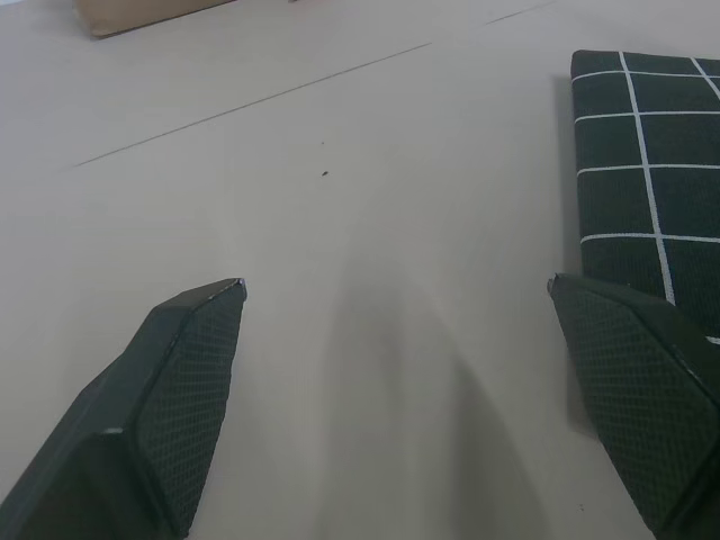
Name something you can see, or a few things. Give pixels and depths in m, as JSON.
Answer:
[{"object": "pouch", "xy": [647, 169], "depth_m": 0.161}]

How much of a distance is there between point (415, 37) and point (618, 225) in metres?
0.24

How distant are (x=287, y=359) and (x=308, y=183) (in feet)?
0.30

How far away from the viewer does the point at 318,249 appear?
0.548ft

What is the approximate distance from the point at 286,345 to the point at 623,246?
0.359 ft

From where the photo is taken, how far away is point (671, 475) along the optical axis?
62 mm

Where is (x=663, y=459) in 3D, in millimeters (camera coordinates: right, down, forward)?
(44, 28, 64)

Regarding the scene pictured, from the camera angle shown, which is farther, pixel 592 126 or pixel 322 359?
pixel 592 126

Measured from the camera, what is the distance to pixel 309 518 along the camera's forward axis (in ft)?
0.33

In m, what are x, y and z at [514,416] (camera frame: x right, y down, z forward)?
(0.040, 0.038, 0.114)

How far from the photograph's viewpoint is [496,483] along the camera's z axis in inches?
4.05

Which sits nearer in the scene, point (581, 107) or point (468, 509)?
point (468, 509)

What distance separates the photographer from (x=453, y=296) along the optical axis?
146 mm

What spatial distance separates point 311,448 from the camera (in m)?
0.11

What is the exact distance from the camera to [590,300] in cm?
8.4

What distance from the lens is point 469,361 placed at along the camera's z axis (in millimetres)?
128

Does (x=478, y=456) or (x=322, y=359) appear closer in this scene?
(x=478, y=456)

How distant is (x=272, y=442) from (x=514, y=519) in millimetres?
60
